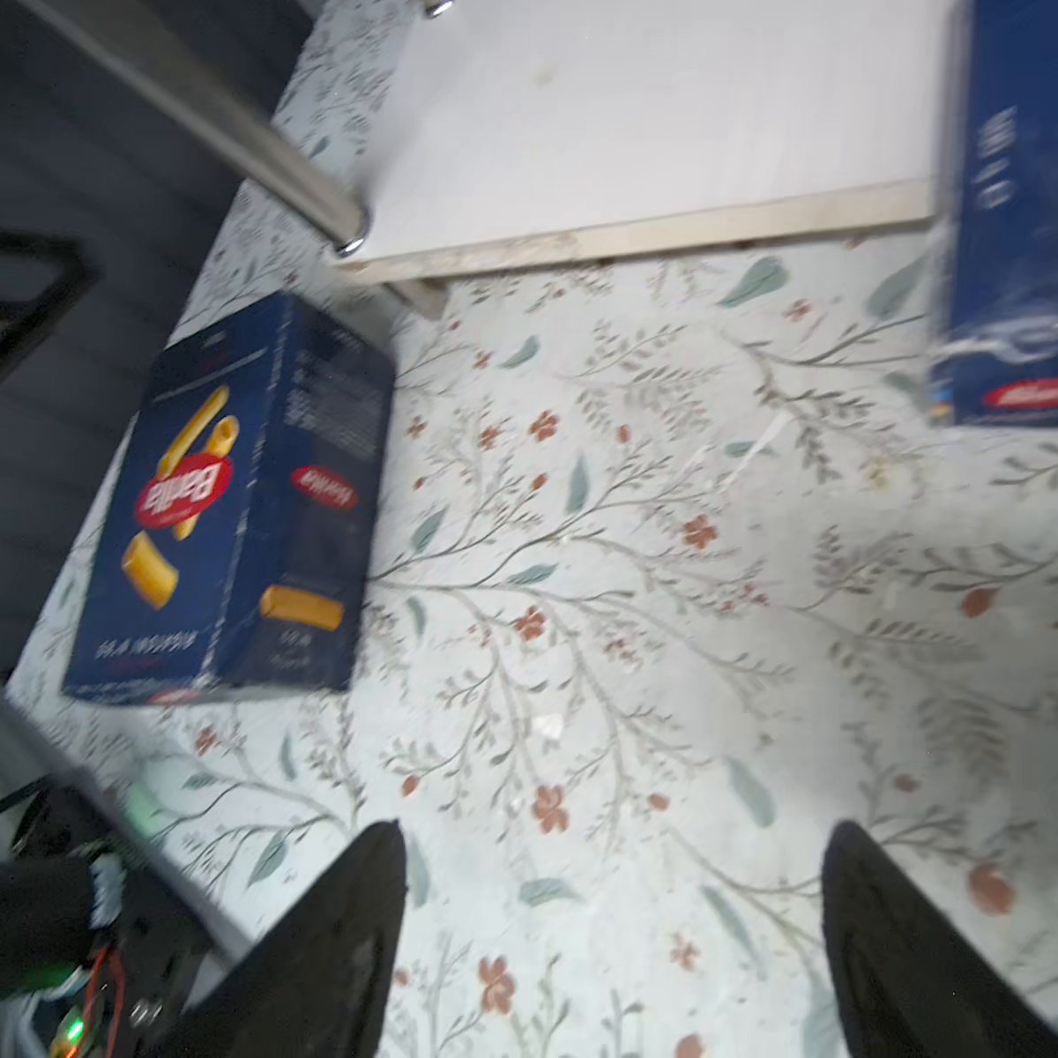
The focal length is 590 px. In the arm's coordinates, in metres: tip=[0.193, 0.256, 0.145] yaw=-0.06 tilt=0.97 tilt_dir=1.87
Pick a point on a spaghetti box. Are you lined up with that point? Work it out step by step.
Spaghetti box: at (227, 578)
Where the gripper would land if lowered vertically: (783, 820)
Error right in the picture ~ -0.222 m
Error up in the picture ~ 0.093 m
Picture right, in the arm's axes = (cos(yaw), sin(yaw)) = (cos(-0.06), sin(-0.06)) = (0.998, -0.060)
Picture up, in the arm's axes = (-sin(yaw), cos(yaw)) = (0.060, 0.998)
Move = error right * picture right + error up * picture up = -0.222 * (0.998, -0.060) + 0.093 * (0.060, 0.998) = (-0.216, 0.106) m
Goal = tip + move = (0.193, 0.256) + (-0.216, 0.106) = (-0.023, 0.362) m
Distance to move = sqrt((-0.216)**2 + 0.106**2) = 0.241 m
Lined up (within 0.02 m)? 0.241 >= 0.02, so no
